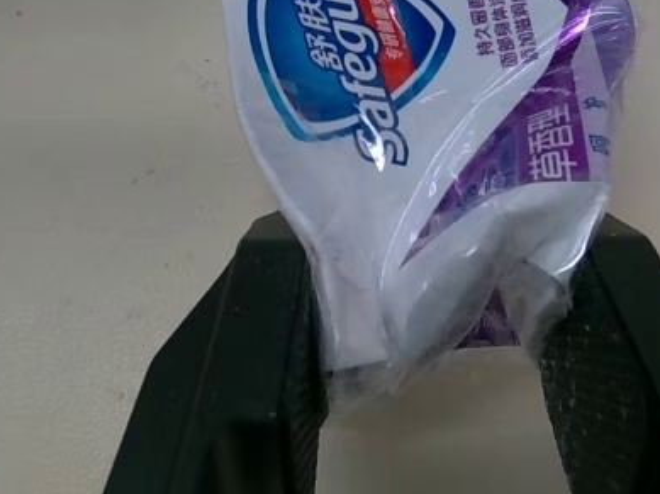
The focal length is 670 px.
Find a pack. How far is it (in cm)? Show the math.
Position in the image: (431, 19)
Edge pixels: (233, 85), (633, 31)
Span in the image = sqrt((633 - 233)^2 + (85 - 31)^2) = 404 px
True span: about 5.2 cm
Depth = focal length * true span / span in the image = 670 * 5.2 / 404 = 8.6 cm
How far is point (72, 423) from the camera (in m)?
0.107
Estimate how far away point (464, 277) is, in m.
0.072
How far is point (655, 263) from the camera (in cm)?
7.3
